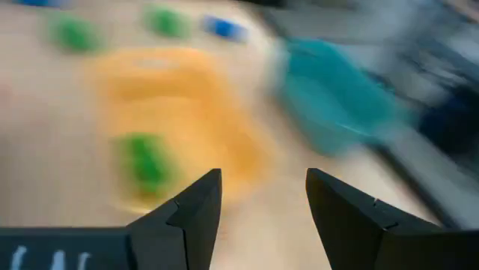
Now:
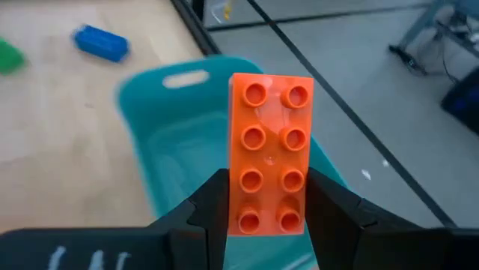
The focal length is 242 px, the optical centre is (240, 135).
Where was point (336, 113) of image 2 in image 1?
hidden
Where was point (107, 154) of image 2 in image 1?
[237, 83]
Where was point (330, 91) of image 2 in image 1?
hidden
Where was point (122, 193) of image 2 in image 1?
[253, 103]
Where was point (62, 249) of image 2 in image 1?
on the gripper
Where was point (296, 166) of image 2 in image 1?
moved
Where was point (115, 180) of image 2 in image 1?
[247, 96]
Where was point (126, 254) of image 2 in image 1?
on the gripper
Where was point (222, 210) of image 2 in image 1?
on the gripper
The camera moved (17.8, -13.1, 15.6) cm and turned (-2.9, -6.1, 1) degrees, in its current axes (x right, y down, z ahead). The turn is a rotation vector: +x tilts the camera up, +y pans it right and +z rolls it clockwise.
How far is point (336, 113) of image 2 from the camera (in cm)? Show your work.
In image 1: hidden, so can't triangulate
Depth by eye: about 155.7 cm
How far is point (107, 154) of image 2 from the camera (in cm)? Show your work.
In image 1: (237, 83)
Lens distortion: small
Without the rotation = (237, 83) rotated by (2.9, 6.1, -1) degrees = (262, 70)
Disparity in x = 262 - 107 = 155 px
Pixels from centre = 262 - 240 = 22 px
Depth = (focal length * move right - pixels from centre * move ahead) / disparity = (242 * 17.8 - 22 * 15.6) / 155 = (4307.6 - 343.2) / 155 = 3964.4 / 155 = 25.6 cm
